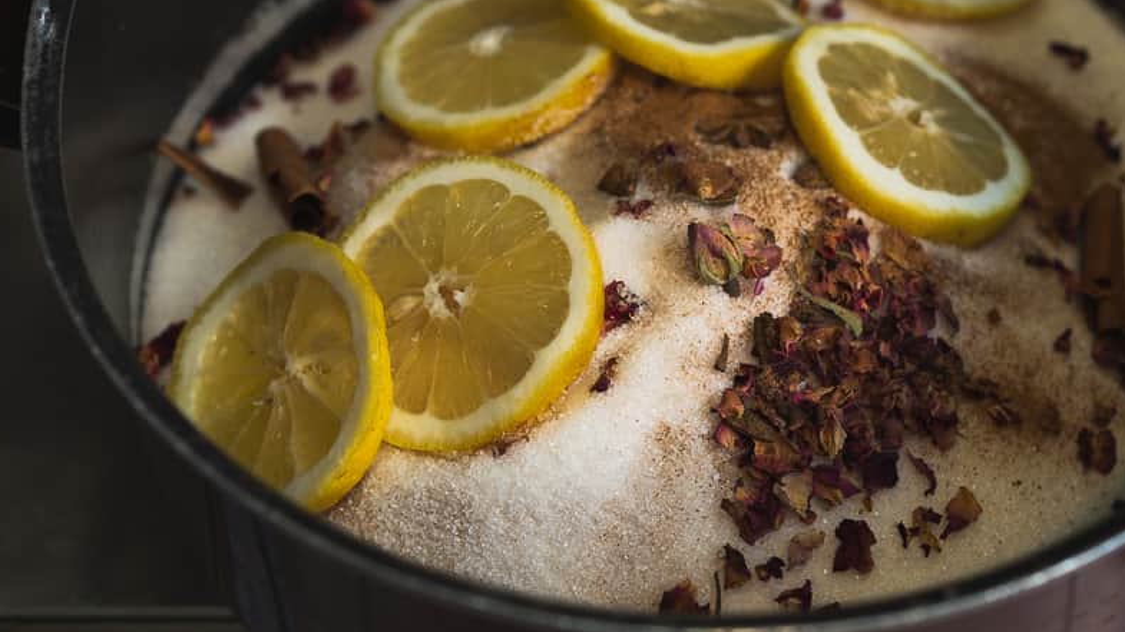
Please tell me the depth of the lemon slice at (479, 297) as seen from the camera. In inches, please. 20.1
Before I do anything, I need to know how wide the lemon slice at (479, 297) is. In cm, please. 5.9
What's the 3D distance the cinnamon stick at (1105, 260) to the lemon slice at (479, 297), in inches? 5.4
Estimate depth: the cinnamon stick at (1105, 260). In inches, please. 21.3
